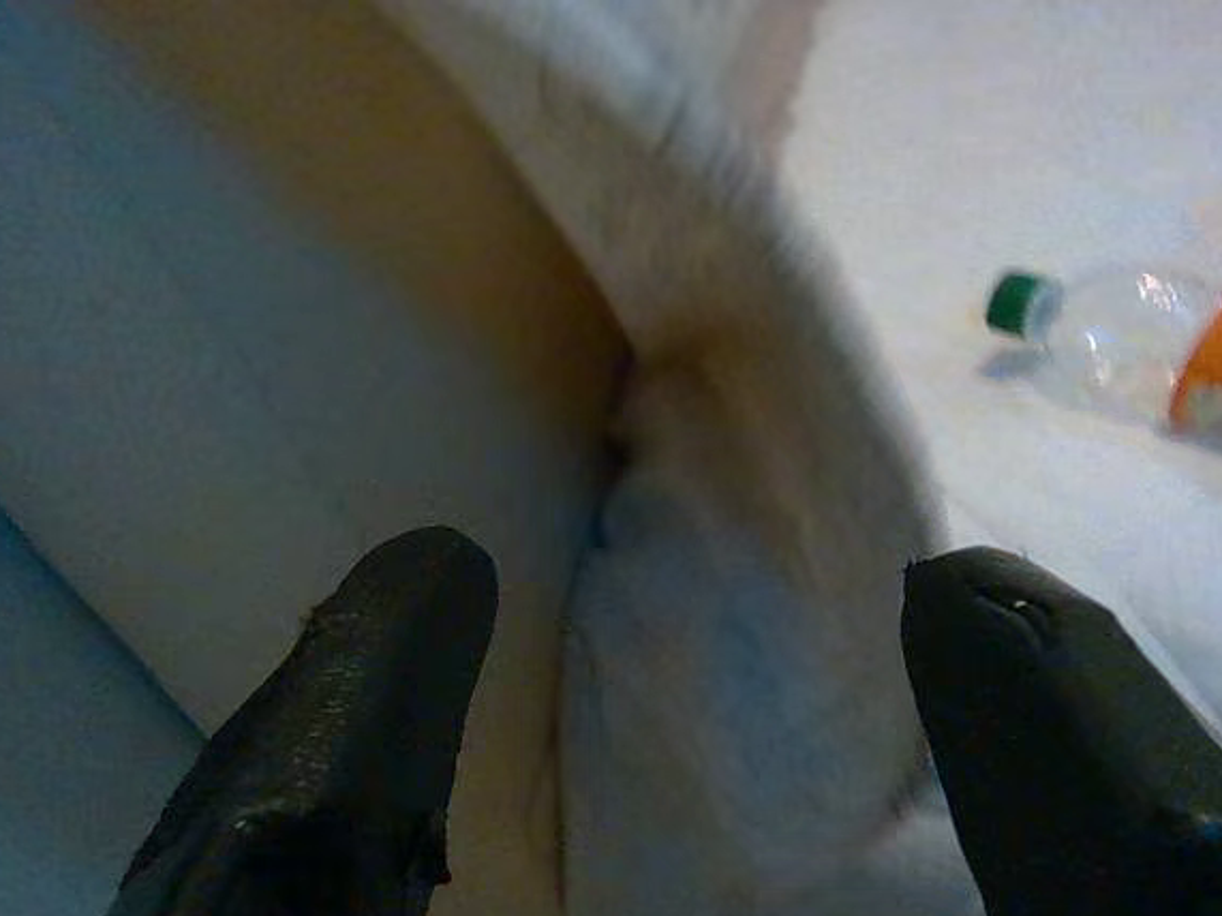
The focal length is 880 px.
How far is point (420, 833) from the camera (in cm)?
7.3
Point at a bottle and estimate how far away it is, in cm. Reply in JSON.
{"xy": [1169, 364], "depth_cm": 36.5}
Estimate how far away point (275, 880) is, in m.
0.058
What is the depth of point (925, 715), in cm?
9.5
